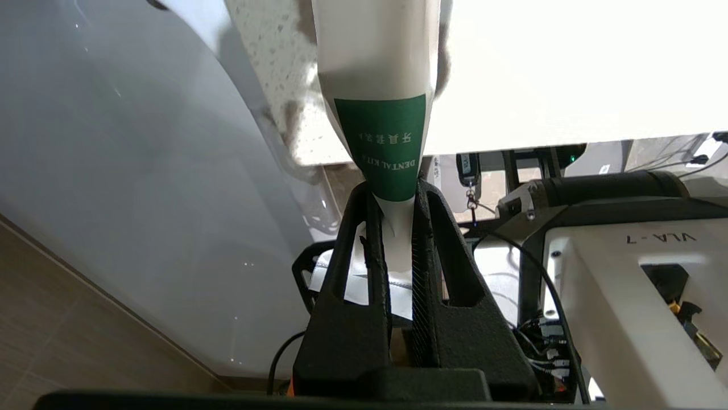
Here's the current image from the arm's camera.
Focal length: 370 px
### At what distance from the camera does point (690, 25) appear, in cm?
19.7 centimeters

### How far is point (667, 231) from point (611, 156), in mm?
759 millimeters

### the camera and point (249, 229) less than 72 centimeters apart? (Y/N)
N

